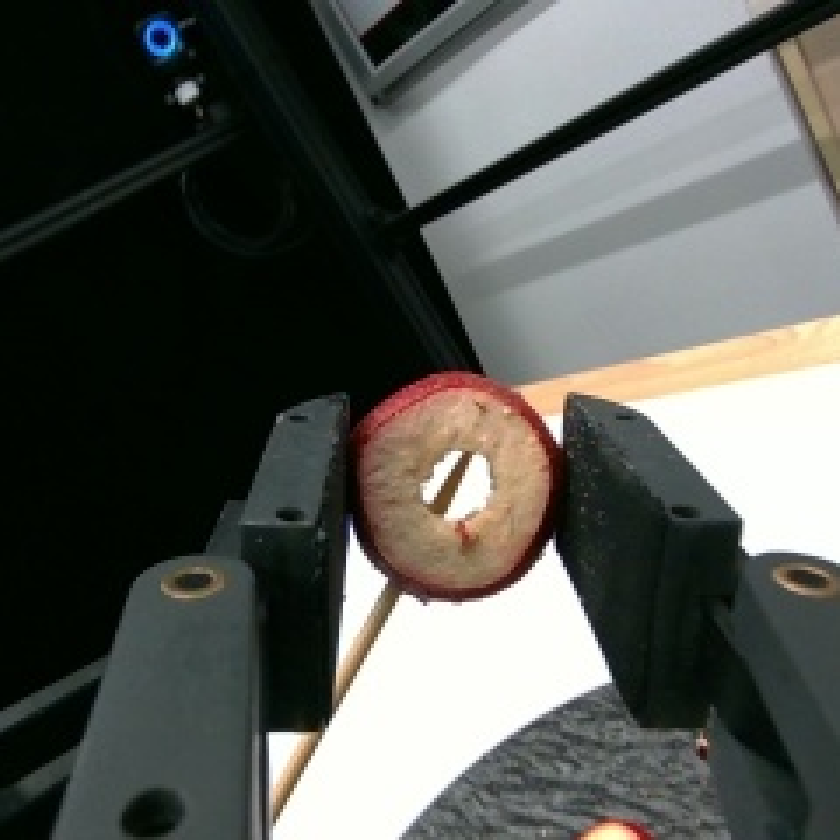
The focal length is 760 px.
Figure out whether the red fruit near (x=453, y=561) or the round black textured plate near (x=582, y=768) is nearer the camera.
The red fruit

